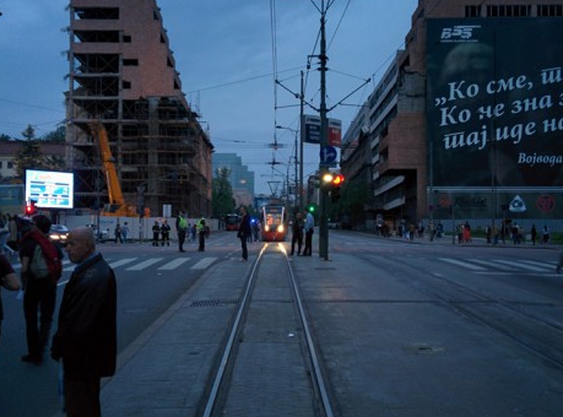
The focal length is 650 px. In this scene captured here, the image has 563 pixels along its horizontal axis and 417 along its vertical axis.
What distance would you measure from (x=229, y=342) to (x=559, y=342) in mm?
4633

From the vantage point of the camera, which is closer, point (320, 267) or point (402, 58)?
point (320, 267)

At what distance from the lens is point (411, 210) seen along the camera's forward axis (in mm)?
79987

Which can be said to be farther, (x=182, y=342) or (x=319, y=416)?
(x=182, y=342)

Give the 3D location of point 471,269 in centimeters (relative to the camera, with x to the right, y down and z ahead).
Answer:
(642, 206, 2226)

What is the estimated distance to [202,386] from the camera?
6.69 meters

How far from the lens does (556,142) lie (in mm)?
69430

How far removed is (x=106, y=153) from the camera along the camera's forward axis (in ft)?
181

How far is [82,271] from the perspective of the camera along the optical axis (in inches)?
168

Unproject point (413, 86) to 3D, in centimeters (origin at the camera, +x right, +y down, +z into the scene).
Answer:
(1442, -1329, 7208)

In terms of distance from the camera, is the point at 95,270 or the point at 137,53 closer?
the point at 95,270

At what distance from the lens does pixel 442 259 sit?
27475 millimetres

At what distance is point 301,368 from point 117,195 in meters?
51.3

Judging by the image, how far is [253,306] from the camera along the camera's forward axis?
41.2 feet

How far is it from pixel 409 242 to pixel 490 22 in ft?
88.4

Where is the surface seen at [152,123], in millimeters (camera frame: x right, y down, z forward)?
(-14740, -9736, 74526)

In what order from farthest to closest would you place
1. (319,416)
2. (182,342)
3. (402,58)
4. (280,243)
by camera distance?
(402,58)
(280,243)
(182,342)
(319,416)

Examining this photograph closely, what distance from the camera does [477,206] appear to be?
69.2 meters

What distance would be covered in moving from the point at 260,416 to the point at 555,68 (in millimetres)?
71820

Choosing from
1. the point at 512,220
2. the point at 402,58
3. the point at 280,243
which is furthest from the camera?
the point at 402,58

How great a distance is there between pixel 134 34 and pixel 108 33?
3.96 m

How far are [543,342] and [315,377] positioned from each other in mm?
3935

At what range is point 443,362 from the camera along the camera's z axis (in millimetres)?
7947
